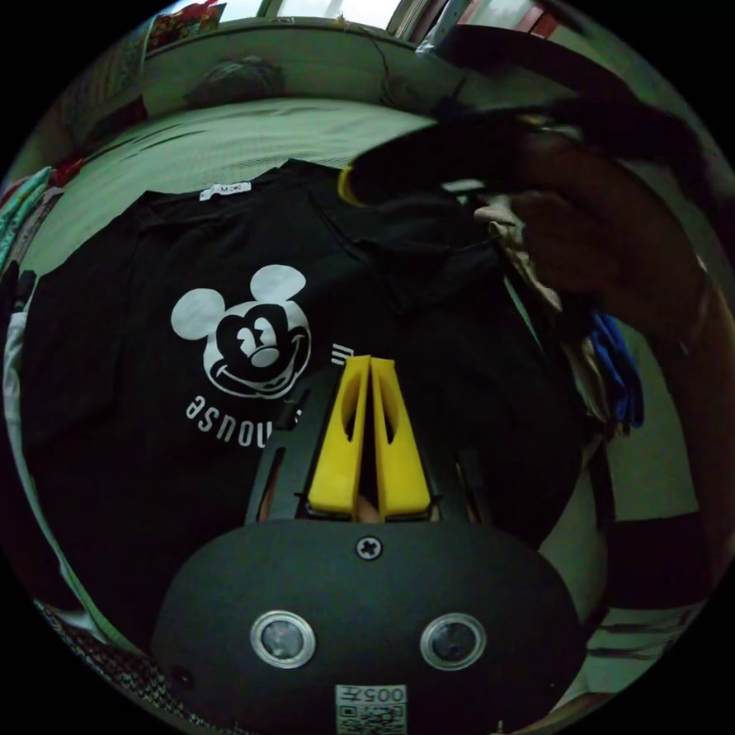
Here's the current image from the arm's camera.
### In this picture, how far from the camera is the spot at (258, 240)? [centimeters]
22.6 centimeters

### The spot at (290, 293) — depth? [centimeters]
21.1 centimeters

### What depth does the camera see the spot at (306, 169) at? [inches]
11.4 inches

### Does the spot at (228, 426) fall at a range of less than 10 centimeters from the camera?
nope

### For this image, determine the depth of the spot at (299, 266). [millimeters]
226 millimeters

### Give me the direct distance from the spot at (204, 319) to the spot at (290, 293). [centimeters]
8.6 centimeters

